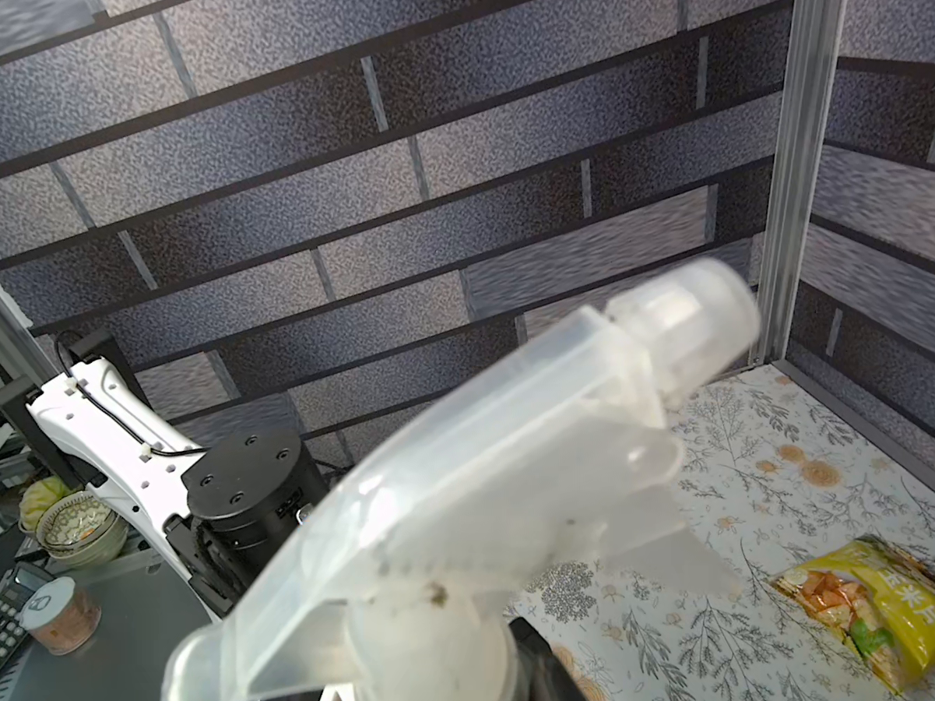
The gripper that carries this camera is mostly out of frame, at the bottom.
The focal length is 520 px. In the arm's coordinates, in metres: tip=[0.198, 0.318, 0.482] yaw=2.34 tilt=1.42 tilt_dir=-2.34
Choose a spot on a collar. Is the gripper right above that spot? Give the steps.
Collar: at (430, 678)
Going straight down, the gripper lands at: (420, 687)
Offset right in the image ~ 0.007 m
Offset up in the image ~ -0.009 m
Image right, in the arm's axes = (cos(yaw), sin(yaw)) = (cos(2.34), sin(2.34)) = (-0.696, 0.718)
Image up, in the arm's axes = (-sin(yaw), cos(yaw)) = (-0.718, -0.696)
Move = offset right * image right + offset up * image up = 0.007 * (-0.696, 0.718) + (-0.009) * (-0.718, -0.696) = (0.002, 0.011) m
New position = tip + move = (0.198, 0.318) + (0.002, 0.011) = (0.200, 0.329) m
Distance to move = sqrt(0.002**2 + 0.011**2) = 0.011 m
Lined up (within 0.02 m)? 0.011 < 0.02, so yes
